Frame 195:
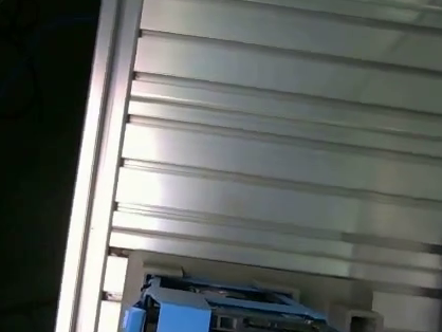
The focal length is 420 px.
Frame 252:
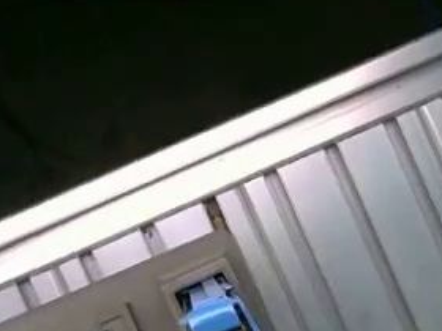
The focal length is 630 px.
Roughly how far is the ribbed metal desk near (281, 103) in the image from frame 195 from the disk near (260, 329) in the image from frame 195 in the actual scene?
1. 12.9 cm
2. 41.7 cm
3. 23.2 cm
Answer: 3
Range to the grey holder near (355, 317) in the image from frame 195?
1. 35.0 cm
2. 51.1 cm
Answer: 1
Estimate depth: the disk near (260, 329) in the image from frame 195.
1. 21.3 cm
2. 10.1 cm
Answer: 1
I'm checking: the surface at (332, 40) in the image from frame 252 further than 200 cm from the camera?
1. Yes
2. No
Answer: 2
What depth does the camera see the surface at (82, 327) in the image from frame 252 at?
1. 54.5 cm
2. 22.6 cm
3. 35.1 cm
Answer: 3
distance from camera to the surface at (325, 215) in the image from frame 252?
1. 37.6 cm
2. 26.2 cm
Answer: 1
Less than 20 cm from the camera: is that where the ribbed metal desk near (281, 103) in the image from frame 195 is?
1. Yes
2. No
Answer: 2
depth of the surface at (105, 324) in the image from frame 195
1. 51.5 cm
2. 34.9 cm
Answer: 2
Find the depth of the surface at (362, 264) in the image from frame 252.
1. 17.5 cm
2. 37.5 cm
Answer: 2
